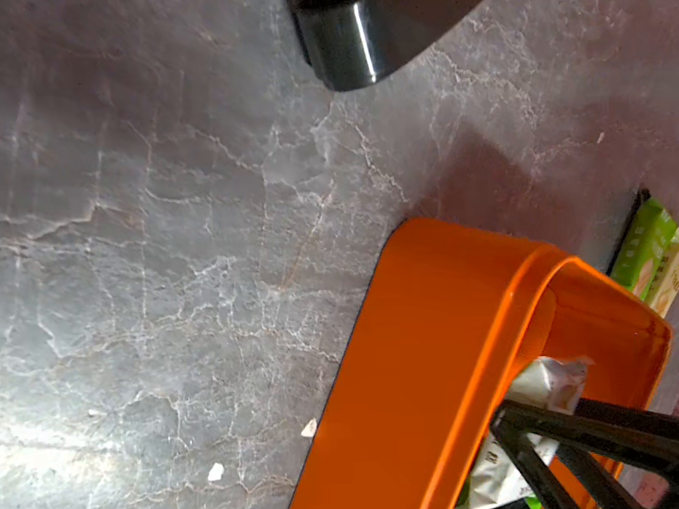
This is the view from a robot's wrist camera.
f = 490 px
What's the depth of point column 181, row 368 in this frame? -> 15.6 centimeters
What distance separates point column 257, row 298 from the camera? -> 17.4 centimeters
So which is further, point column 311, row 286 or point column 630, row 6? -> Point column 630, row 6
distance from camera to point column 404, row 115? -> 20.8 centimeters
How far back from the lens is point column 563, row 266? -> 19.8 centimeters
